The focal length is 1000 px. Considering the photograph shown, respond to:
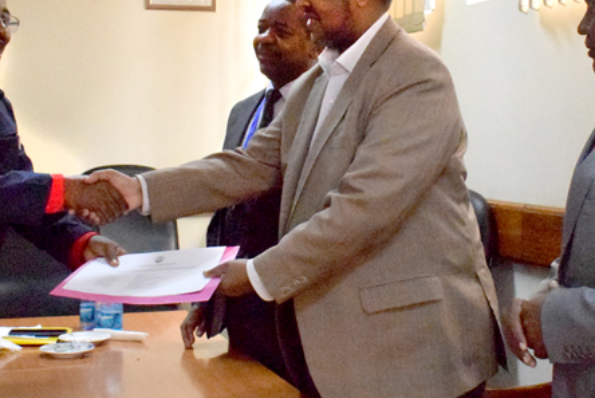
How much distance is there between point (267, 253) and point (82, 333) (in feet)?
3.79

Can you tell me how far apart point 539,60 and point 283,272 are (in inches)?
64.0

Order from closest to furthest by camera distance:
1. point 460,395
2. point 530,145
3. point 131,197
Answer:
point 460,395
point 131,197
point 530,145

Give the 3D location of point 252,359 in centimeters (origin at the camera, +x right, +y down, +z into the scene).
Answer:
(-12, 43, 268)

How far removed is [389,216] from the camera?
6.62ft

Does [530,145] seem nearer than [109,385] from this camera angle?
No

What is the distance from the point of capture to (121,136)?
19.0 ft

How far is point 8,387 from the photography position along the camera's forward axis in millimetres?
2413

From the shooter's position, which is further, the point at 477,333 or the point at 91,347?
the point at 91,347

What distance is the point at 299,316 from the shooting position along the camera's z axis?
2.09 metres

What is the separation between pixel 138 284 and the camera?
2.22 meters

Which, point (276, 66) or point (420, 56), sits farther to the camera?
point (276, 66)

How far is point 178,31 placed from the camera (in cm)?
585

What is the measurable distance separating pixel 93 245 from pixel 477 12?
1.76 m

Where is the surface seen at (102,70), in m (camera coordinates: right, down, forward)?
(-1.10, -0.73, 5.75)

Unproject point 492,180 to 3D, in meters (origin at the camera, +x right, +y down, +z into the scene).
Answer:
(0.71, -0.07, 3.59)

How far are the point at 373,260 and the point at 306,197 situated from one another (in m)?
0.22

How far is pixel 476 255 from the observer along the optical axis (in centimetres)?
218

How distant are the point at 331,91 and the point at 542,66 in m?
1.24

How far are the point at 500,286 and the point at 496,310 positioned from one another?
49.7 inches

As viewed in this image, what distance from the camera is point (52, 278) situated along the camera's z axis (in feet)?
12.8

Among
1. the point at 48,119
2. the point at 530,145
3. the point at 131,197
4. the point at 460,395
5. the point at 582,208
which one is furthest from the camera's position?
the point at 48,119

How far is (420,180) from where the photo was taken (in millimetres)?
2043
